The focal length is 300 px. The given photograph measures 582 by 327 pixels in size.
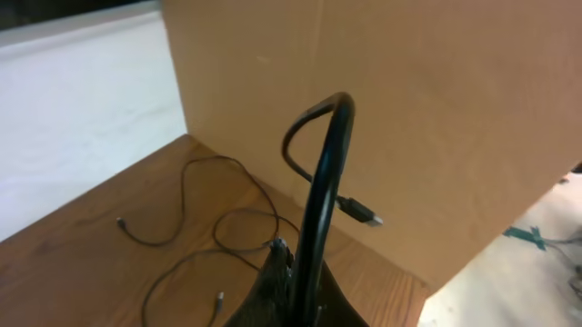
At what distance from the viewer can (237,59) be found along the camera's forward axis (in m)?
0.64

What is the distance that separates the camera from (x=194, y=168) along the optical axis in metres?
0.84

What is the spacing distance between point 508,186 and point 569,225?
6.926 feet

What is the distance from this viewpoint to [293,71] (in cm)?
56.6

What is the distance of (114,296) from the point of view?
577 millimetres

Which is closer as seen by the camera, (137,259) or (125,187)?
(137,259)

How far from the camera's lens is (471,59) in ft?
1.26

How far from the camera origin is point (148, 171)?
2.681 ft

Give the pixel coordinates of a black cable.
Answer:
[324, 163]

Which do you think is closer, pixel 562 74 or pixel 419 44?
pixel 562 74

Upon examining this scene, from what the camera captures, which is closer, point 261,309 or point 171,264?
point 261,309

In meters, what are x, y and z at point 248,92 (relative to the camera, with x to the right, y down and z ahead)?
(-0.090, -0.159, 0.671)

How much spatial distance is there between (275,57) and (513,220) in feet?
1.63

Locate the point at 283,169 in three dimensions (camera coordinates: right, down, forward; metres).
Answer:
(-0.013, 0.019, 0.750)

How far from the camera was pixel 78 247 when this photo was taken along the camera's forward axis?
2.101 ft

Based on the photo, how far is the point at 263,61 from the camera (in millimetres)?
596

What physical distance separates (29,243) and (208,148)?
47.2cm

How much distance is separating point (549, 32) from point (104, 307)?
2.652 ft
